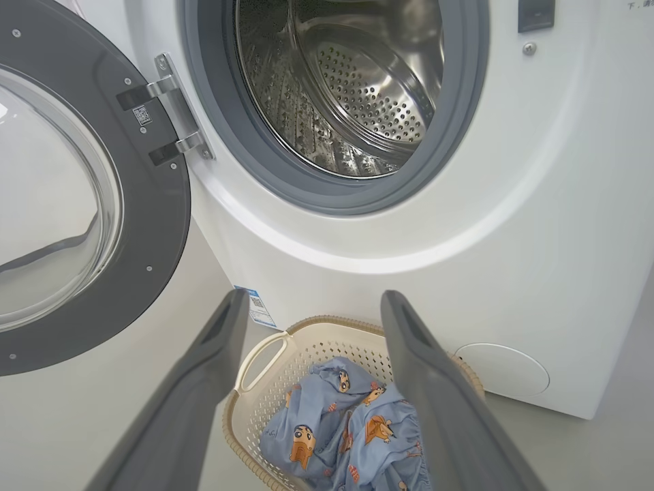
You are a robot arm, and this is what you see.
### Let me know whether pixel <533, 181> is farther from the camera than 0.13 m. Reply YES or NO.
YES

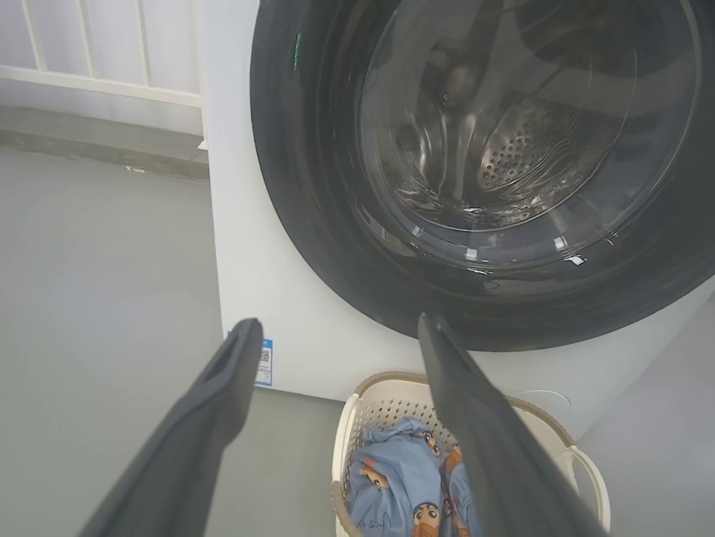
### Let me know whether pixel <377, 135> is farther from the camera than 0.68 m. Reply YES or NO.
NO

